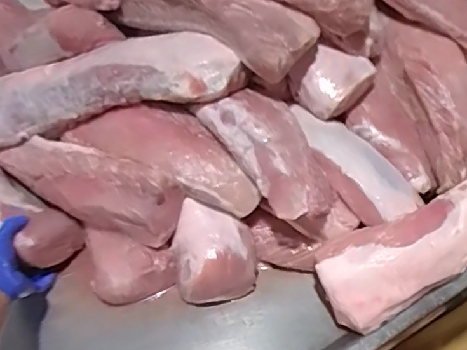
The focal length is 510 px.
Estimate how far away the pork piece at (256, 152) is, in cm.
75.2
